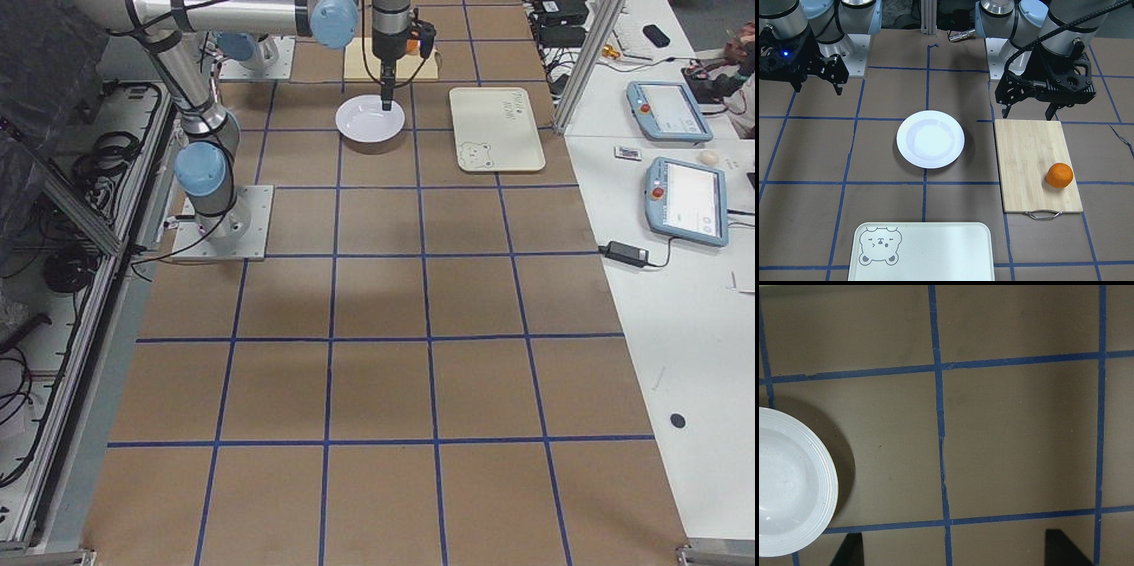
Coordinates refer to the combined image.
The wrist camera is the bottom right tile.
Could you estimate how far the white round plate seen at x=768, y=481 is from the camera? 17.7 inches
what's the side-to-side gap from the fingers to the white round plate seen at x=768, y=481 10.1 inches left
